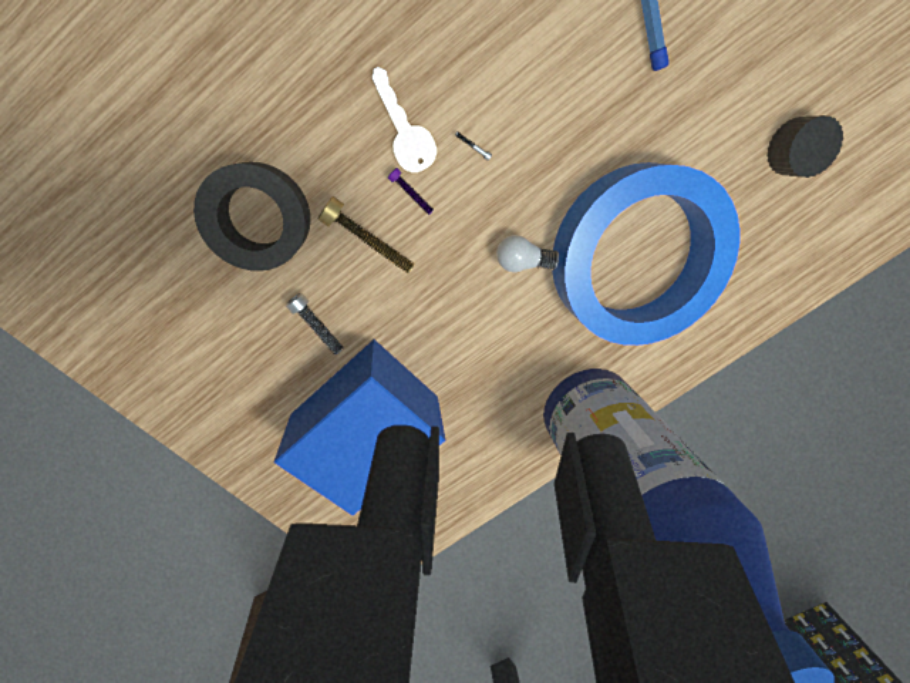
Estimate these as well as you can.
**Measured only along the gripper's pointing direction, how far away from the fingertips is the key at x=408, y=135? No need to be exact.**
18 centimetres.

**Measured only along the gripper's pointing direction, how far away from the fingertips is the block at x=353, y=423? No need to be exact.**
9 centimetres.

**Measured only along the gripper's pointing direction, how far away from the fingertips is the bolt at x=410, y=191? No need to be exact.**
17 centimetres.

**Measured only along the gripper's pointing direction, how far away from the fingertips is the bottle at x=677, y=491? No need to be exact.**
5 centimetres.

